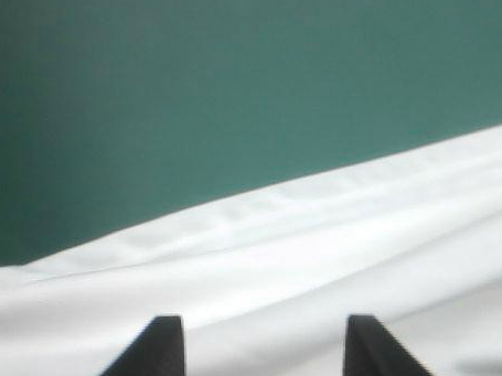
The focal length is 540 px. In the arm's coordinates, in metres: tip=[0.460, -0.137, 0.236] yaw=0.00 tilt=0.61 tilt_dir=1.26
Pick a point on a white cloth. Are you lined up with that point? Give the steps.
White cloth: at (478, 242)
Where the gripper would land, going straight down: (205, 342)
Offset right in the picture ≈ 0.150 m
Offset up in the picture ≈ 0.049 m
Picture right, in the arm's axes = (cos(yaw), sin(yaw)) = (cos(0.00), sin(0.00)) = (1.000, 0.000)
Picture up, in the arm's axes = (-sin(yaw), cos(yaw)) = (0.000, 1.000)
Move = offset right · picture right + offset up · picture up = 0.150 · (1.000, 0.000) + 0.049 · (0.000, 1.000) = (0.150, 0.049) m
New position = tip + move = (0.460, -0.137) + (0.150, 0.049) = (0.610, -0.088) m
Distance to move = √(0.150² + 0.049²) = 0.158 m
Lined up (within 0.02 m)? 0.158 ≥ 0.02, so no
